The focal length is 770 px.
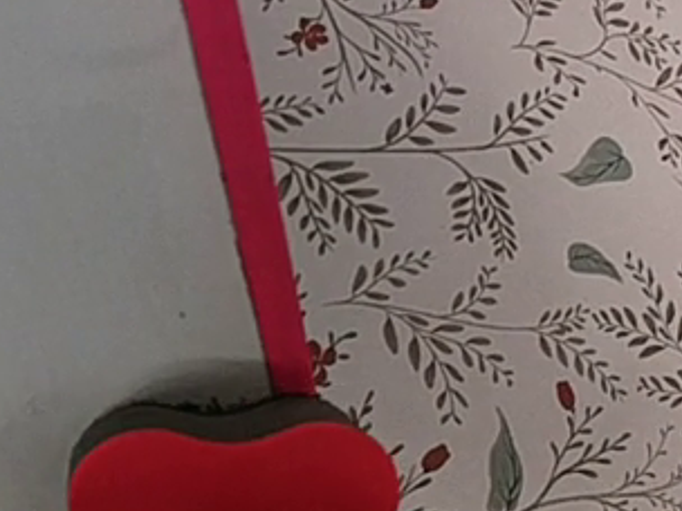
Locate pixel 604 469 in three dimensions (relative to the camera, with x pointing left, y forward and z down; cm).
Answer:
(-8.9, 23.9, 7.1)

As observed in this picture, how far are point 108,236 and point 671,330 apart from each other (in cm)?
23.5

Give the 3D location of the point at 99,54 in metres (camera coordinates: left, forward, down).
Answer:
(0.023, 0.071, -0.020)

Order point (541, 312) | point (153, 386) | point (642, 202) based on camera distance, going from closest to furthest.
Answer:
point (153, 386)
point (541, 312)
point (642, 202)

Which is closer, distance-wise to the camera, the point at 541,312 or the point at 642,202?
the point at 541,312

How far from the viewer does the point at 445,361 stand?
0.236 metres

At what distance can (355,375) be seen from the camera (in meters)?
0.228

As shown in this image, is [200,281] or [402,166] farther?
[402,166]

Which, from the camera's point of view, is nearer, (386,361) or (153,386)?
(153,386)

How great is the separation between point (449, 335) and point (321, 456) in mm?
160

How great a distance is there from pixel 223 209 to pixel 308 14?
0.196 metres

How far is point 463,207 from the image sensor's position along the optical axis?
0.833ft

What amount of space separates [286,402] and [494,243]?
0.572 feet

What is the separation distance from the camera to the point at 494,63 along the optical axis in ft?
0.905

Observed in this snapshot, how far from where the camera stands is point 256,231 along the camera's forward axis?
8.7 cm

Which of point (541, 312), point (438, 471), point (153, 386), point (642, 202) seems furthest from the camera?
point (642, 202)

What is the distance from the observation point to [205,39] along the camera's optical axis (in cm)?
7.6

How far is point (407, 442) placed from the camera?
0.226 metres

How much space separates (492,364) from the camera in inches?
9.45

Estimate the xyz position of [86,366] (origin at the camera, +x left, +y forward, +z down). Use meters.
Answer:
(0.029, 0.085, 0.013)

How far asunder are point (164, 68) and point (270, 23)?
0.633 feet

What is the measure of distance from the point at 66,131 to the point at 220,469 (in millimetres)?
40

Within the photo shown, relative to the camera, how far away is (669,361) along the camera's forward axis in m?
0.257
